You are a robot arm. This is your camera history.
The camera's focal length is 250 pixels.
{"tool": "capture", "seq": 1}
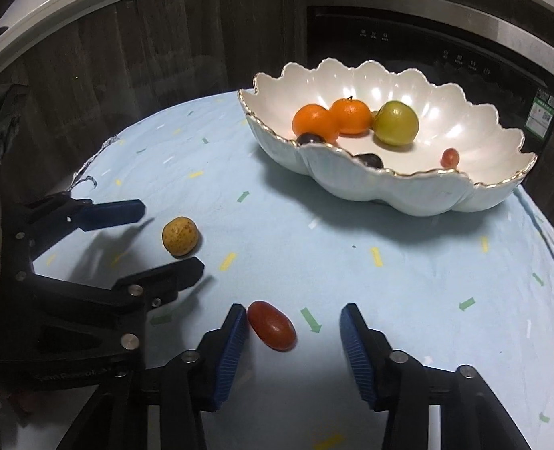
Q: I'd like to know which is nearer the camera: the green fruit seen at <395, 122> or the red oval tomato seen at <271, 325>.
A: red oval tomato
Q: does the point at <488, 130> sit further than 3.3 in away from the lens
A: Yes
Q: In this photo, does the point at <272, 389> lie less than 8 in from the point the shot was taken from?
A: Yes
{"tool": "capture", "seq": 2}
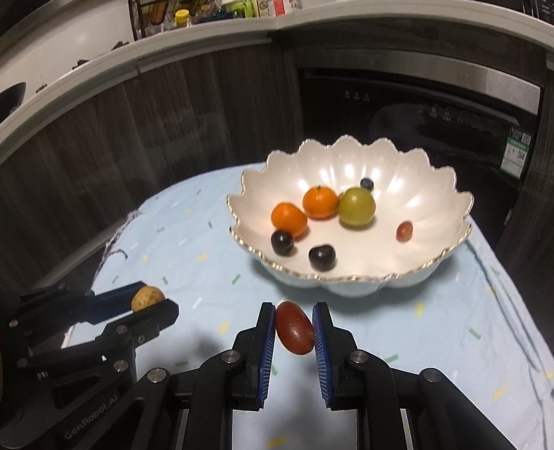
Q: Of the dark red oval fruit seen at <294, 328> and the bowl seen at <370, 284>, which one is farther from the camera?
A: bowl
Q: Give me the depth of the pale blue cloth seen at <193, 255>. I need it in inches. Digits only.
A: 12.4
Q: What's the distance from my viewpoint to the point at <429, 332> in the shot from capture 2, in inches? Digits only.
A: 6.9
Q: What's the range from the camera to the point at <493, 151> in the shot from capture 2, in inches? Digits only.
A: 11.4
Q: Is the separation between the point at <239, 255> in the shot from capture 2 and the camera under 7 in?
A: No
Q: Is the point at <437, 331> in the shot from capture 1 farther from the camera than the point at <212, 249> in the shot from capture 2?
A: No
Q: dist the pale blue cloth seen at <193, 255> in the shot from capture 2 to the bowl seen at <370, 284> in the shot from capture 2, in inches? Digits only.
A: 9.1
